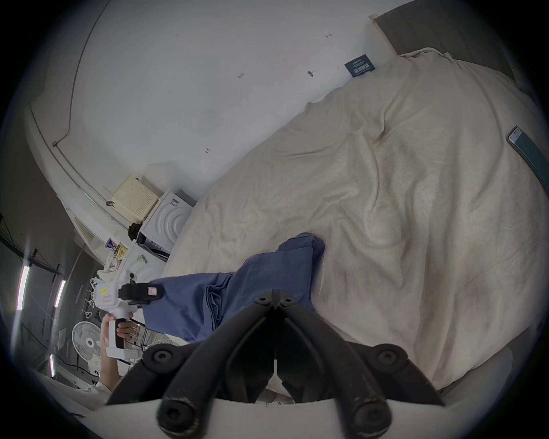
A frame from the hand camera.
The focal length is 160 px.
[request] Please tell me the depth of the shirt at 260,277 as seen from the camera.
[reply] 8.2 inches
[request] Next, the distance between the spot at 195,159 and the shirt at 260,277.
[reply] 56.0 inches
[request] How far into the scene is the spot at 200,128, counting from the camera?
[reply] 41.8 inches
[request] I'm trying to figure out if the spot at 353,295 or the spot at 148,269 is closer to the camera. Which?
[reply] the spot at 353,295
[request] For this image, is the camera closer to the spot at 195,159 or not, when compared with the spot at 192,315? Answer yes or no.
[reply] no
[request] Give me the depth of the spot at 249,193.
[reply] 21.7 inches
